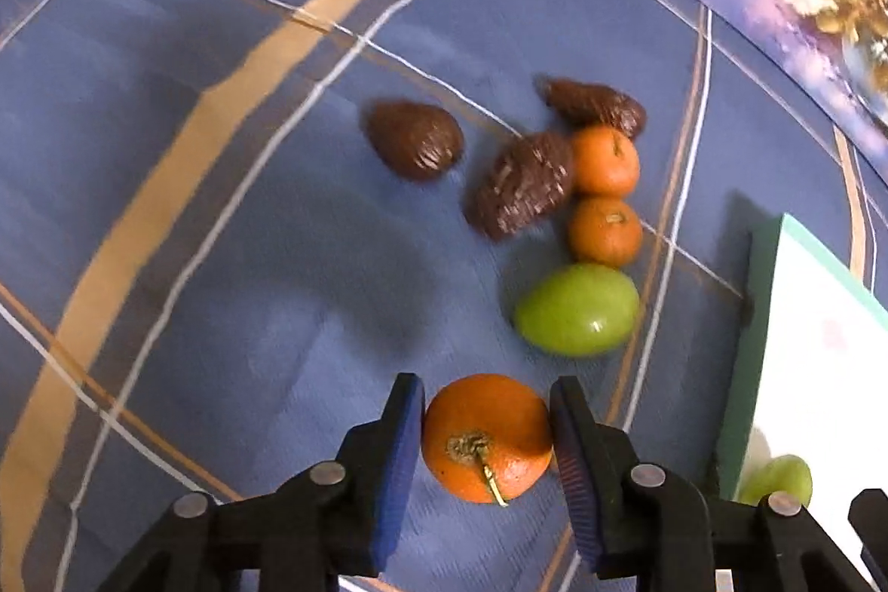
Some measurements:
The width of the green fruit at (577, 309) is 5 centimetres.
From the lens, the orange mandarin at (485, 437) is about 10 centimetres away.
